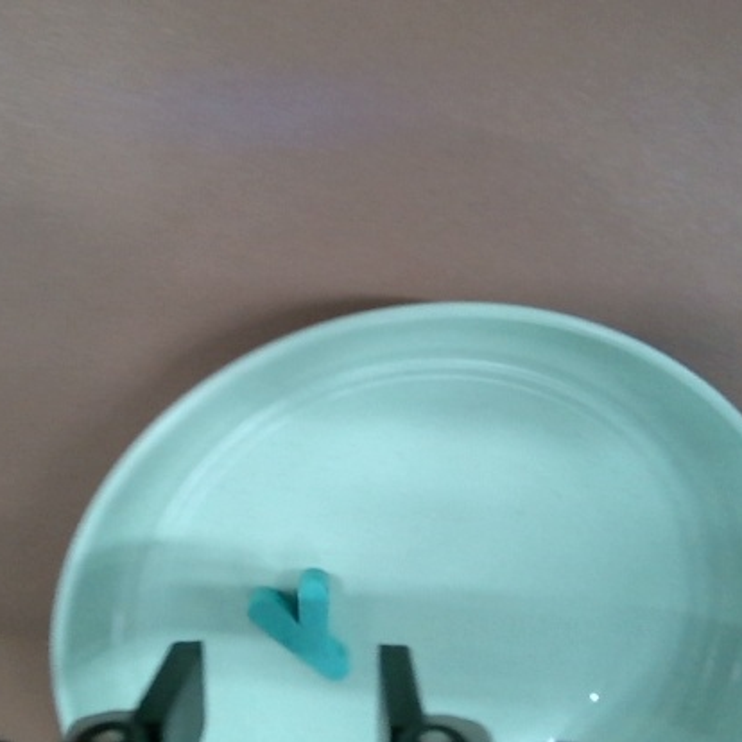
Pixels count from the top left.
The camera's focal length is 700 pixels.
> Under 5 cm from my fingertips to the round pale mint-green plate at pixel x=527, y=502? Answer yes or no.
No.
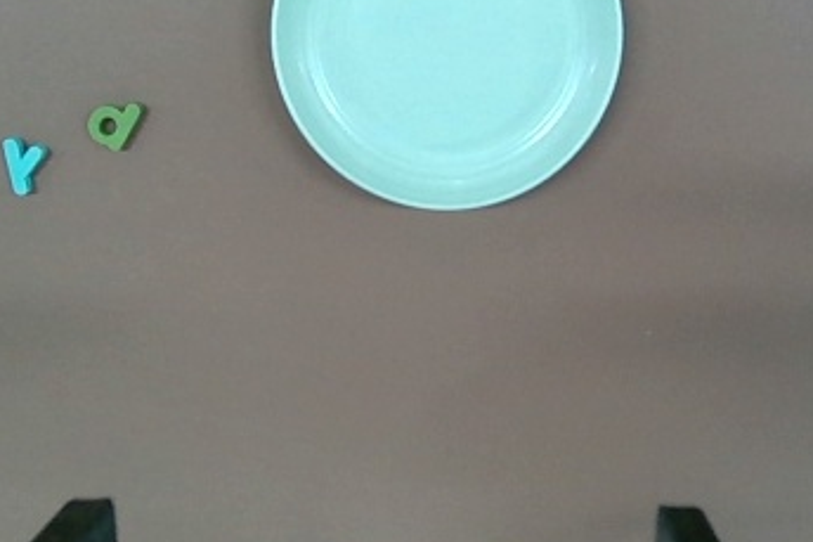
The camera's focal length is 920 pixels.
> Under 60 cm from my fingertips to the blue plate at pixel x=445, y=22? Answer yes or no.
Yes.
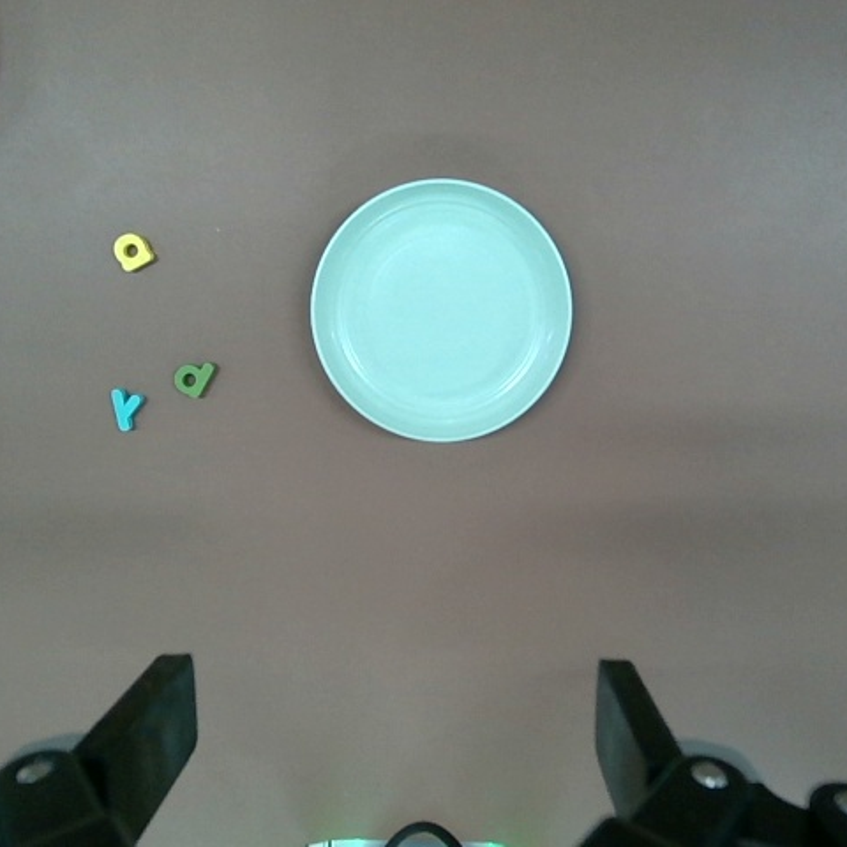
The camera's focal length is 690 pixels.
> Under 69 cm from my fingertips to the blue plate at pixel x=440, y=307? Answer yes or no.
Yes.
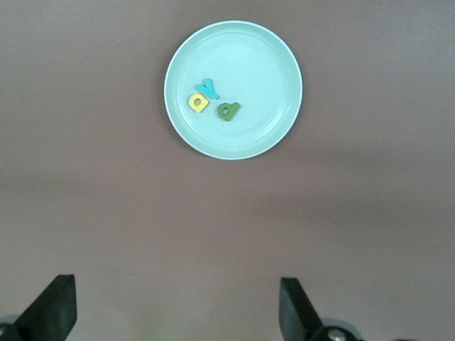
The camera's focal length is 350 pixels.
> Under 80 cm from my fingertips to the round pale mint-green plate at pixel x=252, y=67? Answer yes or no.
Yes.
